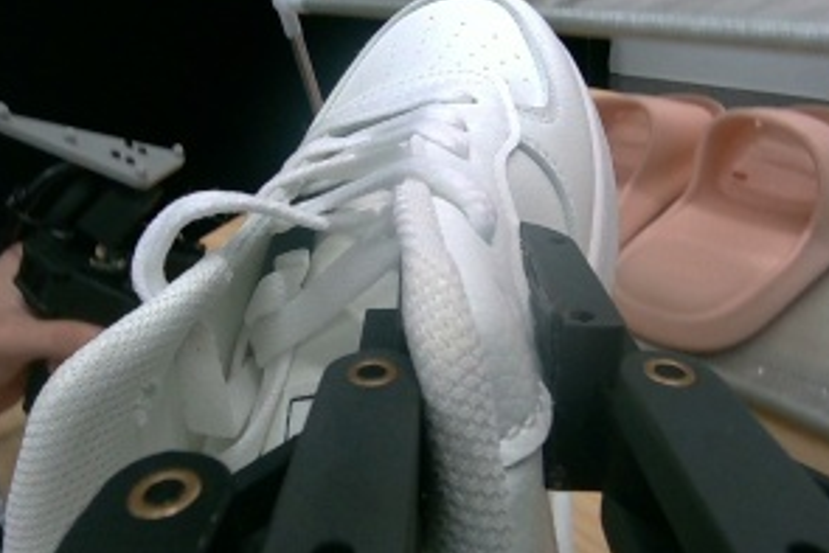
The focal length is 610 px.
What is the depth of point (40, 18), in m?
0.897
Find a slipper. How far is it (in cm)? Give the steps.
Pixel: (785, 195)
Endpoints: (697, 168), (805, 286)
Size in pixels = √((805 − 697)² + (286 − 168)²) = 160 px
Physical size ≈ 10.1 cm
Depth = focal length × physical size ÷ size in pixels = 610 × 10.1 ÷ 160 = 38.5 cm
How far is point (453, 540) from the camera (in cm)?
6.7
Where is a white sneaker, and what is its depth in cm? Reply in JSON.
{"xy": [451, 150], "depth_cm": 12.7}
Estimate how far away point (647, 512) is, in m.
0.066
